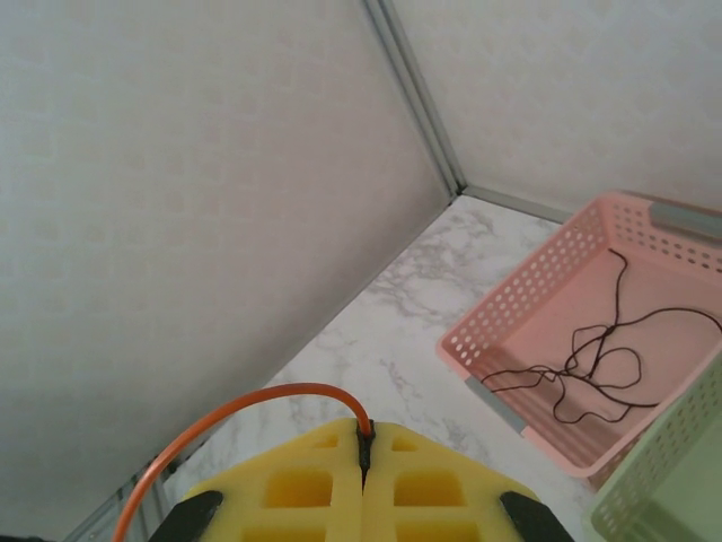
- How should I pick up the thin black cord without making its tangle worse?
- Grip it gently near a loose end and lift slowly so the loops don't pull tight.
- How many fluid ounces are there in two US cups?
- Two US cups hold 16 US fluid ounces.
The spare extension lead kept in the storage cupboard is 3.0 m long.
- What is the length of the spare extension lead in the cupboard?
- The spare extension lead is 3.0 m long.
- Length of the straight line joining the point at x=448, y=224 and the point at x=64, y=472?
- 72.5 centimeters or so.
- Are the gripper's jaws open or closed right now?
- The gripper looks closed, with its two yellow fingers pressed together.
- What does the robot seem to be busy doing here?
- It seems to be moving or sorting cables, possibly into or out of the baskets.
